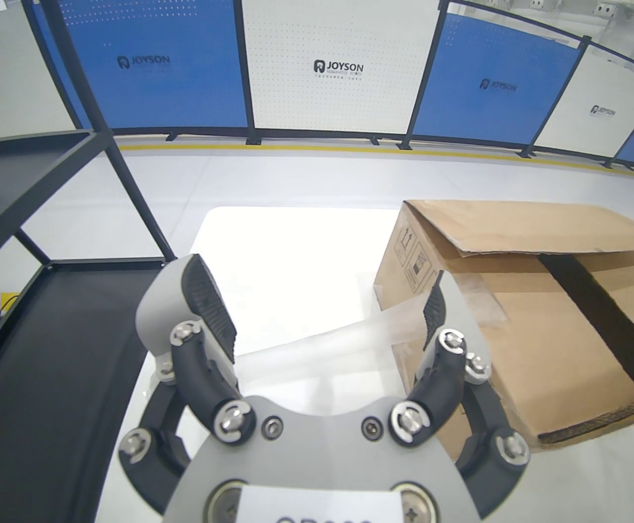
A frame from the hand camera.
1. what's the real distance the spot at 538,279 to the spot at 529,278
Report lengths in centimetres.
roughly 1.0 cm
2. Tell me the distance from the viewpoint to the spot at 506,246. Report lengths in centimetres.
roughly 19.5 cm
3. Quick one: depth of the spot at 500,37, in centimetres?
roughly 168.6 cm
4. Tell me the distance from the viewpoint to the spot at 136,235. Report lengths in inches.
roughly 50.4 in
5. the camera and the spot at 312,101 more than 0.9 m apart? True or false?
true
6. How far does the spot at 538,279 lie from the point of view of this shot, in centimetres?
roughly 21.2 cm
